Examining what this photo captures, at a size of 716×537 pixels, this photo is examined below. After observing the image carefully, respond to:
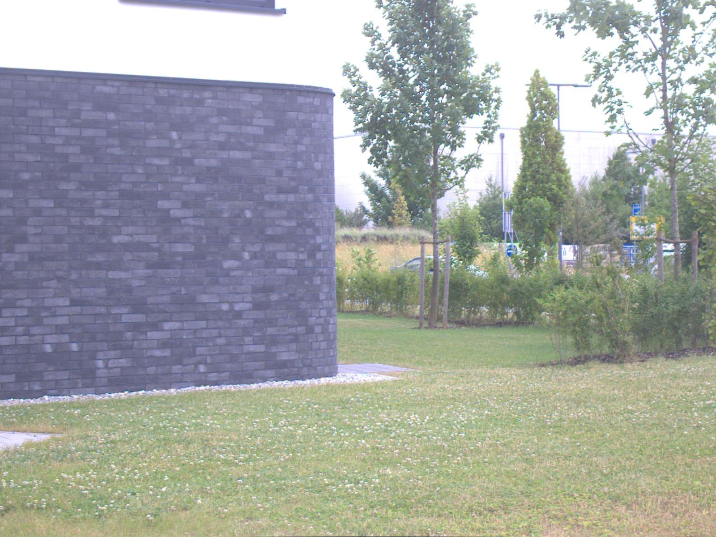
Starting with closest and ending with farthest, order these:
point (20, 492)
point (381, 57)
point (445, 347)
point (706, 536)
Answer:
point (706, 536), point (20, 492), point (445, 347), point (381, 57)

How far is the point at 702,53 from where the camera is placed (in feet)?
61.6

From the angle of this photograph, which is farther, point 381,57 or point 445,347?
point 381,57

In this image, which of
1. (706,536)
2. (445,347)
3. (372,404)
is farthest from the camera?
(445,347)

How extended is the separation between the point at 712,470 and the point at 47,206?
697 centimetres

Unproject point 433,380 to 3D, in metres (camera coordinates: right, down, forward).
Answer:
(0.75, 1.10, 15.25)

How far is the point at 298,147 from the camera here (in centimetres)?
1501

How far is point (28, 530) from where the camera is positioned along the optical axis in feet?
26.0

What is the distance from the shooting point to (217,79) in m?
14.5

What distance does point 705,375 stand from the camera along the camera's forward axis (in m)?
14.6

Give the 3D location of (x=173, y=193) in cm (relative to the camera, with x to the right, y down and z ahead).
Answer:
(-171, -69, 1429)

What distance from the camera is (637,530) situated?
7455 millimetres

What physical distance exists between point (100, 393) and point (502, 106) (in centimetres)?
1244

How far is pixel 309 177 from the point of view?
592 inches

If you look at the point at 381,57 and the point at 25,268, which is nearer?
the point at 25,268

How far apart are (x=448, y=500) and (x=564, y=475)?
110 centimetres

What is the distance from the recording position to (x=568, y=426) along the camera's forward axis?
11.1 meters

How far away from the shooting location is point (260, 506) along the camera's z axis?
8146mm

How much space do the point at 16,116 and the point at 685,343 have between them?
25.5 feet

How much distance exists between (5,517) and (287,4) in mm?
8020

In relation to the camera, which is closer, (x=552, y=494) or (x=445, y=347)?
(x=552, y=494)

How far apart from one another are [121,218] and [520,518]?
23.7 feet

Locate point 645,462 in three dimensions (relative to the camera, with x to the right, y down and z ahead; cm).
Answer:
(175, 117, 933)
